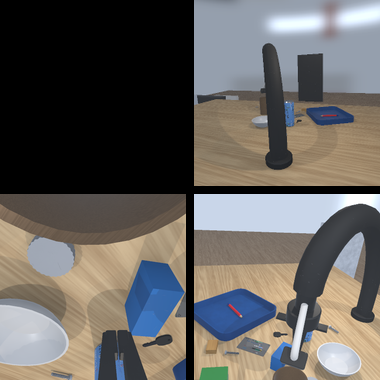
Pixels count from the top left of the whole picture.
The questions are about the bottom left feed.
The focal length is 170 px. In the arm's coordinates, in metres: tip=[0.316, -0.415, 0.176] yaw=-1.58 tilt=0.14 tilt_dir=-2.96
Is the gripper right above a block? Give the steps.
Block: pixel (152, 298)
Spot straight below the gripper: (109, 270)
Offset right in the picture: about 0.034 m
Offset up in the picture: about 0.000 m
Picture right, in the arm's axes = (cos(yaw), sin(yaw)) = (cos(-1.58), sin(-1.58)) = (-0.009, -1.000)
Picture up, in the arm's axes = (-sin(yaw), cos(yaw)) = (1.000, -0.009)
Move = offset right * picture right + offset up * picture up = 0.034 * (-0.009, -1.000) + 0.000 * (1.000, -0.009) = (0.000, -0.034) m
New position = tip + move = (0.316, -0.415) + (0.000, -0.034) = (0.316, -0.449) m
Length of the move = sqrt(0.000^2 + (-0.034)^2) = 0.034 m
Lined up (within 0.02 m)? 0.034 >= 0.02, so no
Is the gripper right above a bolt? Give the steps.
Bolt: pixel (62, 376)
Spot straight below the gripper: (109, 270)
Offset right in the picture: about -0.085 m
Offset up in the picture: about -0.235 m
Picture right, in the arm's axes = (cos(yaw), sin(yaw)) = (cos(-1.58), sin(-1.58)) = (-0.009, -1.000)
Picture up, in the arm's axes = (-sin(yaw), cos(yaw)) = (1.000, -0.009)
Move = offset right * picture right + offset up * picture up = -0.085 * (-0.009, -1.000) + (-0.235) * (1.000, -0.009) = (-0.234, 0.087) m
New position = tip + move = (0.316, -0.415) + (-0.234, 0.087) = (0.082, -0.328) m
Length of the move = sqrt((-0.234)^2 + 0.087^2) = 0.250 m
Lined up (within 0.02 m)? 0.250 >= 0.02, so no
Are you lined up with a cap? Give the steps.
Cap: pixel (50, 256)
Spot straight below the gripper: (109, 270)
Offset right in the picture: about -0.053 m
Offset up in the picture: about 0.027 m
Picture right, in the arm's axes = (cos(yaw), sin(yaw)) = (cos(-1.58), sin(-1.58)) = (-0.009, -1.000)
Picture up, in the arm's axes = (-sin(yaw), cos(yaw)) = (1.000, -0.009)
Move = offset right * picture right + offset up * picture up = -0.053 * (-0.009, -1.000) + 0.027 * (1.000, -0.009) = (0.027, 0.053) m
New position = tip + move = (0.316, -0.415) + (0.027, 0.053) = (0.343, -0.362) m
Length of the move = sqrt(0.027^2 + 0.053^2) = 0.059 m
Lined up (within 0.02 m)? 0.059 >= 0.02, so no
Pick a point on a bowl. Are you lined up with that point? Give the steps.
Bowl: pixel (20, 333)
Spot straight below the gripper: (109, 270)
Offset right in the picture: about -0.121 m
Offset up in the picture: about -0.098 m
Picture right, in the arm's axes = (cos(yaw), sin(yaw)) = (cos(-1.58), sin(-1.58)) = (-0.009, -1.000)
Picture up, in the arm's axes = (-sin(yaw), cos(yaw)) = (1.000, -0.009)
Move = offset right * picture right + offset up * picture up = -0.121 * (-0.009, -1.000) + (-0.098) * (1.000, -0.009) = (-0.097, 0.122) m
New position = tip + move = (0.316, -0.415) + (-0.097, 0.122) = (0.219, -0.293) m
Length of the move = sqrt((-0.097)^2 + 0.122^2) = 0.156 m
Lined up (within 0.02 m)? 0.156 >= 0.02, so no
